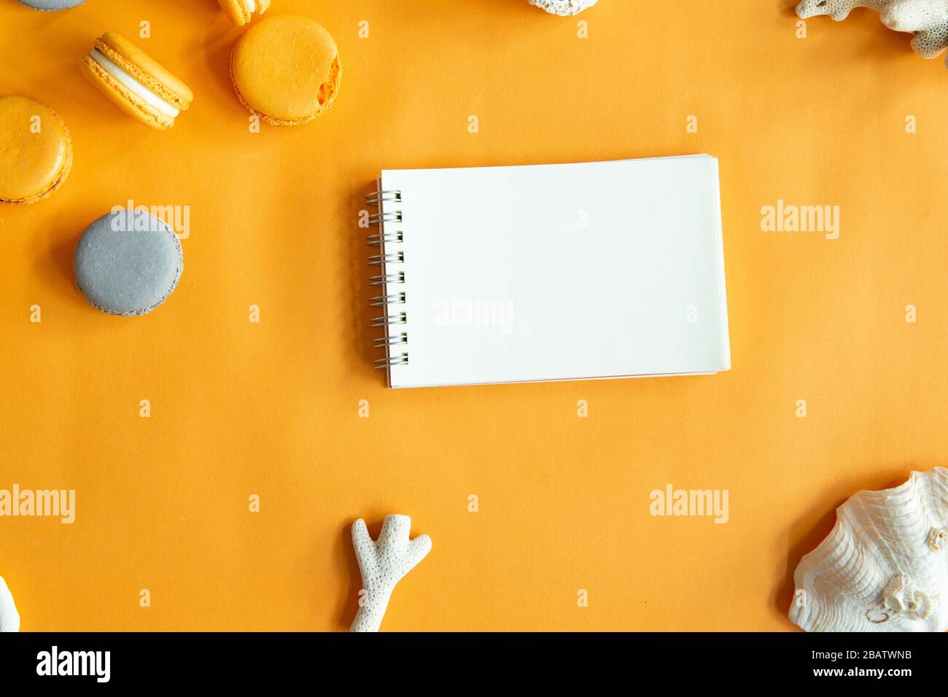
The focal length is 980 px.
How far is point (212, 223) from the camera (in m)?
0.42
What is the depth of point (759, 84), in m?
0.42
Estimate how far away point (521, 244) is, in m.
0.42
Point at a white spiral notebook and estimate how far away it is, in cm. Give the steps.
Pixel: (549, 271)
Edges: (373, 280), (723, 265)
Apparent span = sqrt((723 - 373)^2 + (280 - 265)^2) = 350 px
Real span ≈ 14.9 cm
Distance = focal length * real span / apparent span = 980 * 14.9 / 350 = 41.7 cm
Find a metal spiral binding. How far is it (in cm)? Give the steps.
Pixel: (388, 277)
Edges: (382, 192), (391, 364)
Apparent span = sqrt((391 - 382)^2 + (364 - 192)^2) = 172 px
Real span ≈ 7.3 cm
Distance = focal length * real span / apparent span = 980 * 7.3 / 172 = 41.6 cm
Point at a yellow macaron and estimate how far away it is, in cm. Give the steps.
Pixel: (136, 82)
Edges: (92, 49), (179, 113)
Apparent span = sqrt((179 - 92)^2 + (113 - 49)^2) = 108 px
Real span ≈ 4.3 cm
Distance = focal length * real span / apparent span = 980 * 4.3 / 108 = 39.0 cm
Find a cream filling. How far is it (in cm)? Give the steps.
Pixel: (133, 84)
Edges: (90, 51), (176, 116)
Apparent span = sqrt((176 - 90)^2 + (116 - 51)^2) = 108 px
Real span ≈ 4.3 cm
Distance = focal length * real span / apparent span = 980 * 4.3 / 108 = 39.0 cm
